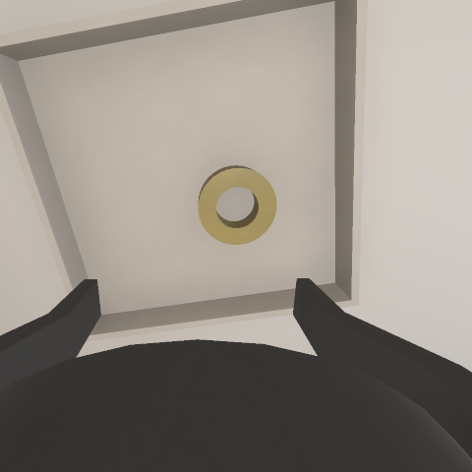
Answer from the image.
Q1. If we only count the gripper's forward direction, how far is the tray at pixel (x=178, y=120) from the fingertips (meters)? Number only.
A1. 0.119

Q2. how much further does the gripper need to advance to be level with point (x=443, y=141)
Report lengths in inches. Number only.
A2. 4.7

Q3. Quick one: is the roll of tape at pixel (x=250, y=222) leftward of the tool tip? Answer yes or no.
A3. no

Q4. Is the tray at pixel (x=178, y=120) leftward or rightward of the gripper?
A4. left

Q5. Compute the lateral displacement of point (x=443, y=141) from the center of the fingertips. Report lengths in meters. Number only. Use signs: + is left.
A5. -0.191

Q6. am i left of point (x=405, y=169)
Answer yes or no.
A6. yes

